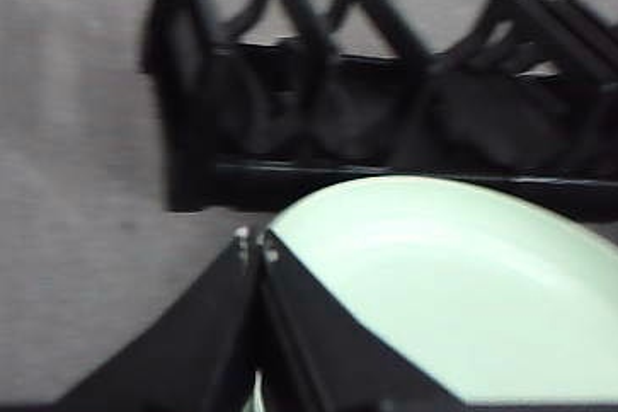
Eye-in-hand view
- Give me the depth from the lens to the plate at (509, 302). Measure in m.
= 0.326
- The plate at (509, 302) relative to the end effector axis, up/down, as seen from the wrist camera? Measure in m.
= down: 0.122
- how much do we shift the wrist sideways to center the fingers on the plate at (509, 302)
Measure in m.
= right: 0.106
